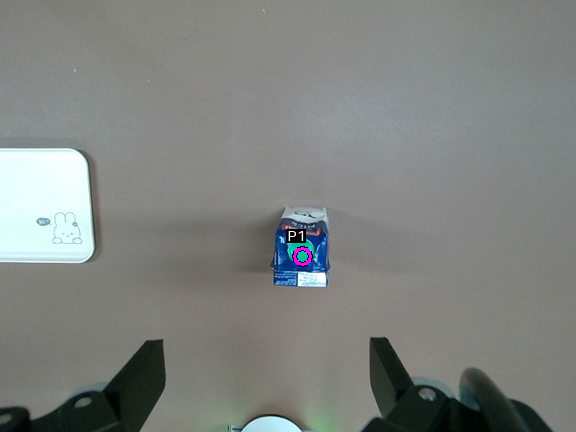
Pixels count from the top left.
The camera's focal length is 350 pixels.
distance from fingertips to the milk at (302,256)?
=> About 29.2 centimetres
